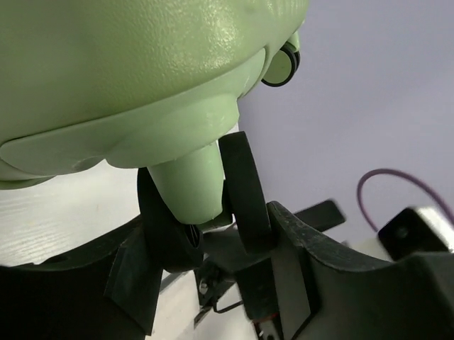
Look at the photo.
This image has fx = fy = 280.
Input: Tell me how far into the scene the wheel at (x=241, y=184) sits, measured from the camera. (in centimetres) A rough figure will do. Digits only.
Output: 11
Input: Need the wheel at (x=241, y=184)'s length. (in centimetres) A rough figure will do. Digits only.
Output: 5
